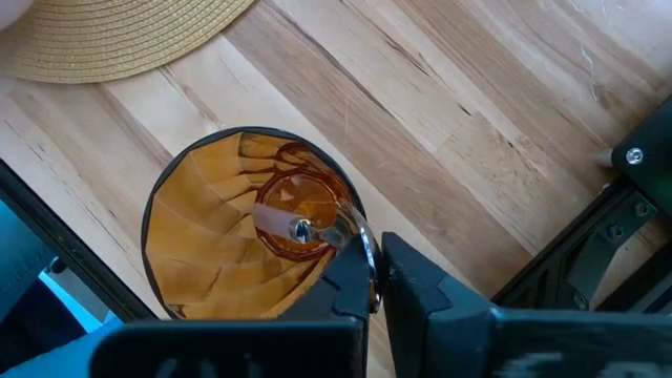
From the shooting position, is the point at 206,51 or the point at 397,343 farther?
the point at 206,51

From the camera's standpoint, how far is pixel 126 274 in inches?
10.06

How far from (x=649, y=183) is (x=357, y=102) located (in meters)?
0.19

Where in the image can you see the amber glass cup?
(247, 223)

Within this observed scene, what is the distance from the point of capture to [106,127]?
25.1 cm

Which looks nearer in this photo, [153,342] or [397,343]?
[153,342]

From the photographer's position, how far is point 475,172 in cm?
24.1

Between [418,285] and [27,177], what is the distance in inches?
12.43

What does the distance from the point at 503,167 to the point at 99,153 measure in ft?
0.97

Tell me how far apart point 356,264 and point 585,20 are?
26.1 cm

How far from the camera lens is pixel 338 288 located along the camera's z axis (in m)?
0.07

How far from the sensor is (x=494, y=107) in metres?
0.24

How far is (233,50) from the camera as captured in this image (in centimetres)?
24.6

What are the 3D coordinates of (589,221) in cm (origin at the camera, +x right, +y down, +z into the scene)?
(16.7, 2.1, 22.8)

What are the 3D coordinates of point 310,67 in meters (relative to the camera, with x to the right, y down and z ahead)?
(-0.023, -0.088, 0.244)

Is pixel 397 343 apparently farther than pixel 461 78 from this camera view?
No

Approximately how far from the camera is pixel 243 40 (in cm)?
24.6

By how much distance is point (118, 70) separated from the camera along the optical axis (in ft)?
0.81
